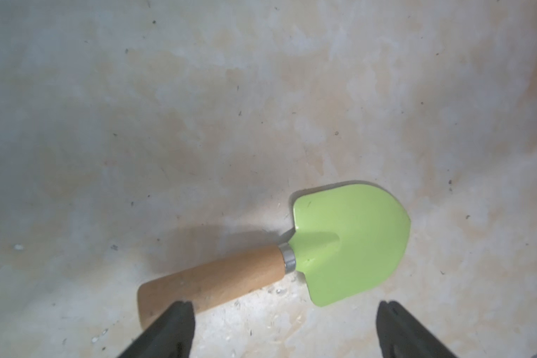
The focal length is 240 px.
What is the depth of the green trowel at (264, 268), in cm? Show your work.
Actual span: about 19.4 cm
Edge pixels: (139, 315), (408, 215)
Apparent span = sqrt((408 - 139)^2 + (315 - 215)^2) = 287 px
Distance from the camera = focal length * actual span / apparent span = 240 * 19.4 / 287 = 16.2 cm
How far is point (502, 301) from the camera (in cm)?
23.0
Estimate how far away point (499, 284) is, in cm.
22.7
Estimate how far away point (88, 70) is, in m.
0.130
